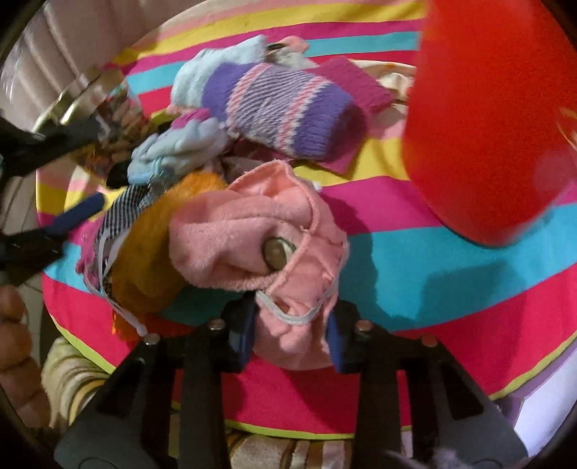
<question>What is the true 3D distance from the point at (408, 376) to the point at (346, 257), in metres? Reply in plain English.</question>
<answer>Straight-line distance, the point at (408, 376) to the point at (346, 257): 0.064 metres.</answer>
<question>I'd like the distance from the camera to the point at (227, 309). (in metres) Reply in plain English.</question>
<answer>Looking through the camera, the point at (227, 309) is about 0.090 metres away.</answer>
<question>distance from camera to the point at (346, 257), in metres? Reply in plain English.</question>
<answer>The distance from the camera to the point at (346, 257) comes out to 0.107 metres.</answer>
<question>How far does the camera sit from the point at (154, 248), in metres? Reply in plain English.</question>
<answer>The distance between the lens and the point at (154, 248) is 0.096 metres.</answer>
<question>please estimate depth for the point at (408, 376)
(in metres) Reply in plain English.</question>
<answer>The distance from the camera to the point at (408, 376) comes out to 0.061 metres.</answer>
<question>the point at (396, 197) vs the point at (159, 230), which is further away
Reply in plain English.</question>
<answer>Comparing the point at (396, 197) with the point at (159, 230), the object at greater depth is the point at (396, 197).</answer>
<question>How far from the camera would you say the point at (406, 53) is, in metres? Reply in plain English.</question>
<answer>The point at (406, 53) lies at roughly 0.249 metres from the camera.</answer>
